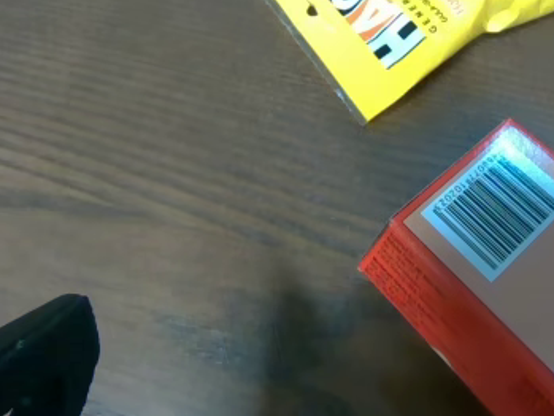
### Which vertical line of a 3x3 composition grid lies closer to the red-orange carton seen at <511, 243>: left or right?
right

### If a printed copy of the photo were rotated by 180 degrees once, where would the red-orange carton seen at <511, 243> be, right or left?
left

